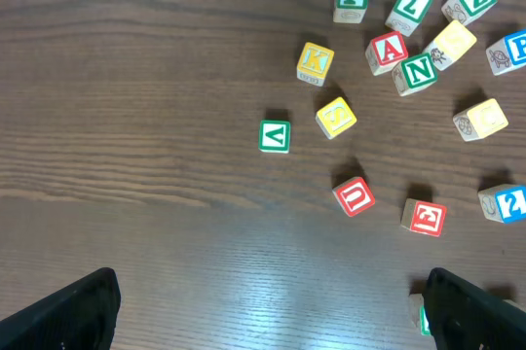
Operator: left/right + up/down from the gripper axis to the yellow block seen at (x=455, y=40)
Robot: 18 cm to the right, 6 cm up
Operator: gripper to the yellow-faced cube seen at (x=336, y=118): go left or go right?
Robot: right
Operator: Do I correct left or right to get aligned with the blue-edged cube seen at (x=505, y=199)?
Robot: right
Operator: Can you confirm the jaws are lined up with the green block seen at (x=276, y=129) to within 1.5 cm? Write 1 for yes and 0 for no.
Robot: 0
